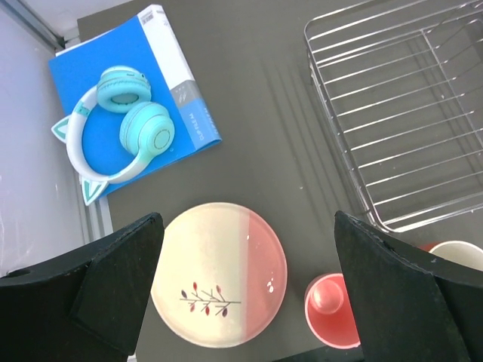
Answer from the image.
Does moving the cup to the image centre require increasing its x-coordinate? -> No
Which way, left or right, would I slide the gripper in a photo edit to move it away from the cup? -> Left
